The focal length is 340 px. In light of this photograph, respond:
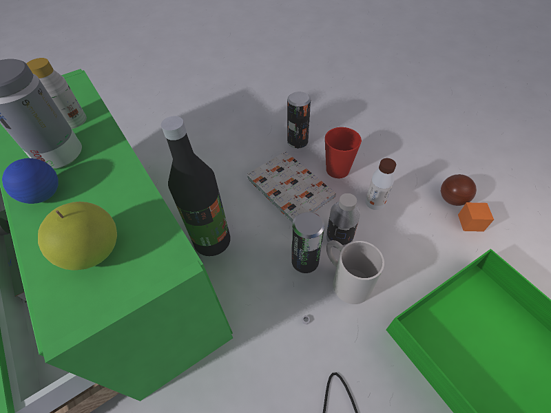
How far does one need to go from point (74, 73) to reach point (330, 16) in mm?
1005

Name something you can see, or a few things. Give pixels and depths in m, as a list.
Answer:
- book (290, 186): 0.756 m
- bottle (195, 192): 0.521 m
- can (306, 241): 0.547 m

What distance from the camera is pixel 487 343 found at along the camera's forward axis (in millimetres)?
555

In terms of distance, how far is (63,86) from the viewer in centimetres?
48.2

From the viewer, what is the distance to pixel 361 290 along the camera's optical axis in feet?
1.824

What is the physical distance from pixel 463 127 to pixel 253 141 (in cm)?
55.0

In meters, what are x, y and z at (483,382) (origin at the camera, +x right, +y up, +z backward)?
(0.321, -0.272, -0.520)

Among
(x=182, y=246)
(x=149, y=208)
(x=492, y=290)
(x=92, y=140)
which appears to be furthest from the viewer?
(x=492, y=290)

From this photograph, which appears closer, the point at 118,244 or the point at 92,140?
the point at 118,244

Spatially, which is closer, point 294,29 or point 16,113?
point 16,113

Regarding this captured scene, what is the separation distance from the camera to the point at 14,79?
0.375m

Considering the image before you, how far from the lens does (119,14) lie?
134.8 cm

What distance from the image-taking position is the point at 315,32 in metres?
1.210

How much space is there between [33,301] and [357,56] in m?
1.093

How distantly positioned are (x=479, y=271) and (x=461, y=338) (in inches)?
5.55

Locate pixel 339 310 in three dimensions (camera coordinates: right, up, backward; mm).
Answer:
(113, -185, -597)

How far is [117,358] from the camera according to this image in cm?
39.1

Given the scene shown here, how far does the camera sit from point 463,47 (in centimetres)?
111.8
